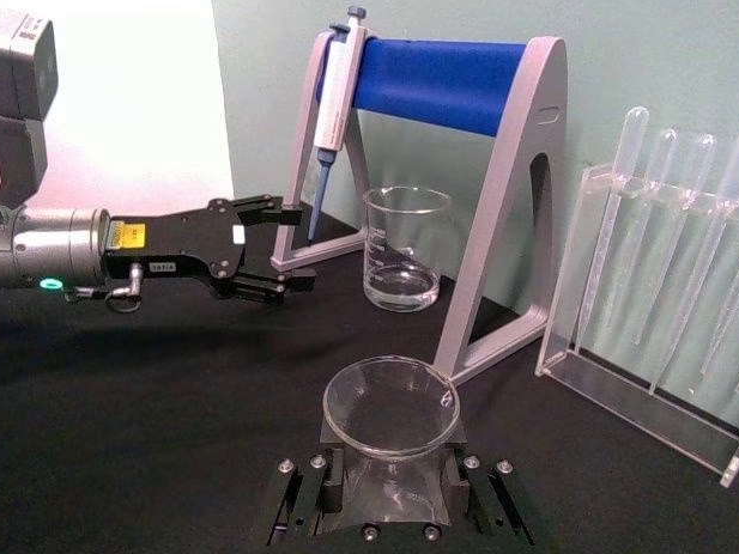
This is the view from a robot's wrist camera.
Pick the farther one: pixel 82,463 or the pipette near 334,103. The pipette near 334,103
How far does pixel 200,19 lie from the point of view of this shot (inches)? Approximately 34.6 in
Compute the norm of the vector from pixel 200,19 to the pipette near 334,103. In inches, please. Approximately 23.1 in
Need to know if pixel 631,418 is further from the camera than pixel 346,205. No
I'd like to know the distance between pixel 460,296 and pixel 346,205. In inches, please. Approximately 15.2 in
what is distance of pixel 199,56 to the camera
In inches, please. Approximately 35.7 in
